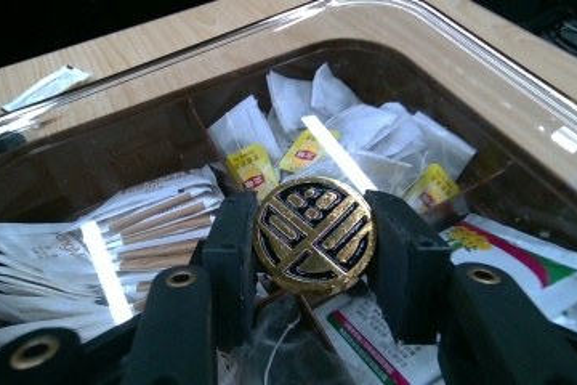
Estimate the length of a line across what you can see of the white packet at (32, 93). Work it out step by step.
True size ≈ 6.8 cm
Edges: (4, 108), (78, 71)
Size in pixels = sqrt((78 - 4)^2 + (108 - 71)^2) = 83 px
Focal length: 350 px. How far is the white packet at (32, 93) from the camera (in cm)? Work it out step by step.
Depth = focal length * true size / size in pixels = 350 * 6.8 / 83 = 28.7 cm
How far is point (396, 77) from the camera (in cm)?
21.2
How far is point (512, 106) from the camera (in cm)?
27.1
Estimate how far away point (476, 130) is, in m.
0.18
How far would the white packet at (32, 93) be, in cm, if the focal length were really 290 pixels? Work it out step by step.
Depth = focal length * true size / size in pixels = 290 * 6.8 / 83 = 23.8 cm
